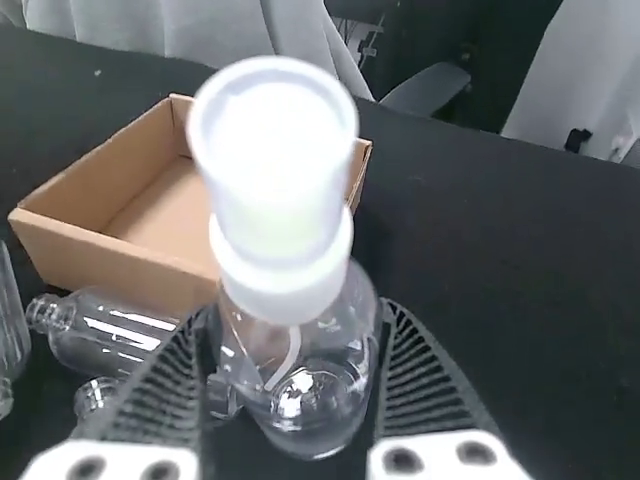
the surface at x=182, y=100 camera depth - 33 centimetres
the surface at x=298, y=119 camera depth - 7 centimetres
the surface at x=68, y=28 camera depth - 52 centimetres
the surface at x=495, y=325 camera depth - 26 centimetres
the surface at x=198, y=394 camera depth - 10 centimetres
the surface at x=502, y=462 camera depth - 7 centimetres
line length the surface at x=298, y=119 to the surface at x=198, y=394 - 6 centimetres
